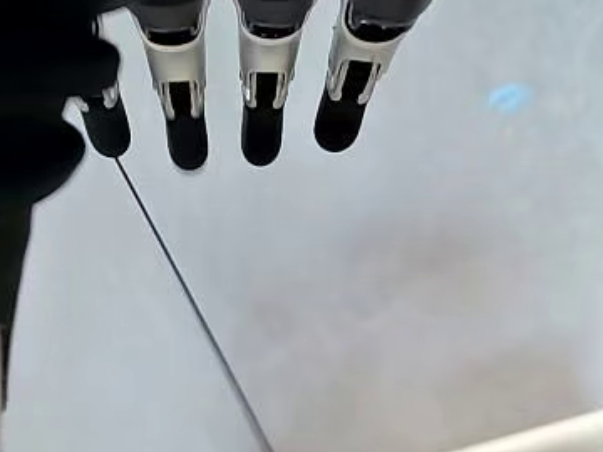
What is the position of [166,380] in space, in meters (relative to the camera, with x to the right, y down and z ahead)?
(-0.170, 0.196, 0.637)

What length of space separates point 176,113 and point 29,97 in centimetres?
11.9

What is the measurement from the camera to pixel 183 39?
13.2cm

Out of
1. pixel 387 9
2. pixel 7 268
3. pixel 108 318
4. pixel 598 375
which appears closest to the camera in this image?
pixel 7 268

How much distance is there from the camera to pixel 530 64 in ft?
1.586

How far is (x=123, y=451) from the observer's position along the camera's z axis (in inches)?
26.43

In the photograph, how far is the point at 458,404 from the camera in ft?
1.677

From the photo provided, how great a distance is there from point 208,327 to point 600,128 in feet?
1.362

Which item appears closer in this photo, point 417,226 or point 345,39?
point 345,39

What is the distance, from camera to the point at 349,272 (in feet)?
1.785

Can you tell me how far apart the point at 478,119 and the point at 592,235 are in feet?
0.433

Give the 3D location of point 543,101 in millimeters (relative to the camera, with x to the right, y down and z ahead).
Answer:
(192, -98, 481)

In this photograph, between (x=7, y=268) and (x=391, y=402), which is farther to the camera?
(x=391, y=402)

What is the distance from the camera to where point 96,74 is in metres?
0.061

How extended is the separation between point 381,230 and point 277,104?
369 millimetres

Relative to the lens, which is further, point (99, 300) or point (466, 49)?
point (99, 300)

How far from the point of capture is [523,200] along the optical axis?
488 millimetres

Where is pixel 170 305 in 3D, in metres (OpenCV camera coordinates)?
(-0.162, 0.097, 0.629)

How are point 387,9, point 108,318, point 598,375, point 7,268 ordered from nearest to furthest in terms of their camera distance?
point 7,268, point 387,9, point 598,375, point 108,318

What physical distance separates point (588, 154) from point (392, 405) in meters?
0.277

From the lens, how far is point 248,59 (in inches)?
6.01

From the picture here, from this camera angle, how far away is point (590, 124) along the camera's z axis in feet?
1.537

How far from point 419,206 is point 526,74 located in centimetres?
13.2
